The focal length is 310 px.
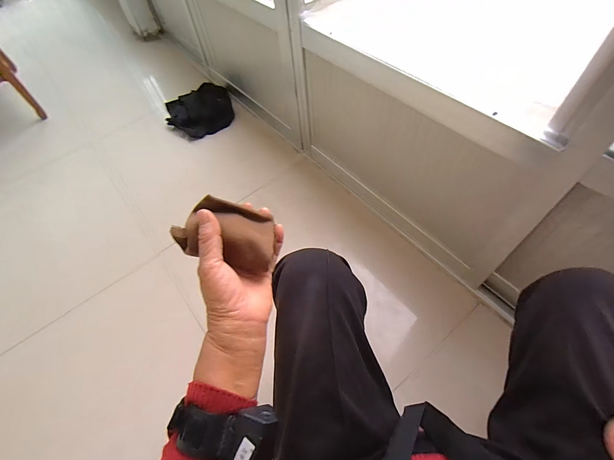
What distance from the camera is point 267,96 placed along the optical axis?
1281 mm

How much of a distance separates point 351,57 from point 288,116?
46.6 cm

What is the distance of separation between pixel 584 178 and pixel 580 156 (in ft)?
0.149

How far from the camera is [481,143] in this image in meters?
0.643

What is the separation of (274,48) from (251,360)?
39.52 inches

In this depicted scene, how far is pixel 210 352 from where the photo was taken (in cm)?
30.0

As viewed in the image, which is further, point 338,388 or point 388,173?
point 388,173

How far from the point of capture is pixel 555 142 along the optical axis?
52.2 centimetres

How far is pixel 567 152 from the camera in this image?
0.524 metres

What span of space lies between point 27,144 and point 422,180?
1633 mm

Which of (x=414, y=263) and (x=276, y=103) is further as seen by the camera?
(x=276, y=103)

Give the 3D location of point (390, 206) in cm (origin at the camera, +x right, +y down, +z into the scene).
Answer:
(27.0, -7.5, 101.0)

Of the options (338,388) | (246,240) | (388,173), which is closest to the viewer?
(246,240)

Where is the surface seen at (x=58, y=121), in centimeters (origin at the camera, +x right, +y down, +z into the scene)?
(-116.6, -51.1, 146.5)

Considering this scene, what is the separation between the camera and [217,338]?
0.993ft

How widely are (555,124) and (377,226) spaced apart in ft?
2.011

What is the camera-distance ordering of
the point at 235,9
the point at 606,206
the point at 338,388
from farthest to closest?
the point at 235,9
the point at 606,206
the point at 338,388

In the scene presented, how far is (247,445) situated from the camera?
0.262 meters

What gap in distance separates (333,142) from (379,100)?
0.305 m

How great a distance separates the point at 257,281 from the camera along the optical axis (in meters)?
0.356

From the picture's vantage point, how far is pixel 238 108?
55.86 inches

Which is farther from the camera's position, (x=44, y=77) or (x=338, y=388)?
(x=44, y=77)

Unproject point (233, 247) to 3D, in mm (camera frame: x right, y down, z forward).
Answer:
(-79, 18, 336)
